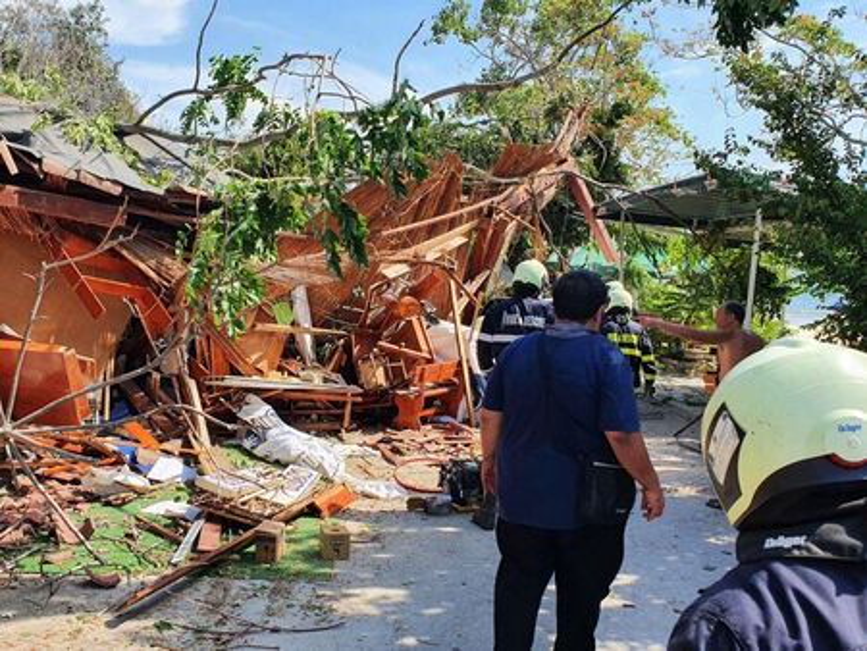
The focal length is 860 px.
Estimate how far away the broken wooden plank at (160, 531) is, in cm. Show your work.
Endpoints: (133, 517), (181, 541)
True span: about 35.7 cm
Span in the image = sqrt((181 - 133)^2 + (541 - 517)^2) = 54 px
Distance from the camera = focal length * true span / span in the image = 860 * 35.7 / 54 = 568.6 cm
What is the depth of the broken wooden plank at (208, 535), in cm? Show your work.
Endpoints: (208, 521), (208, 552)
True span: about 20.2 cm
Span in the image = 552 - 521 = 31 px
Distance from the camera = focal length * true span / span in the image = 860 * 20.2 / 31 = 560.4 cm
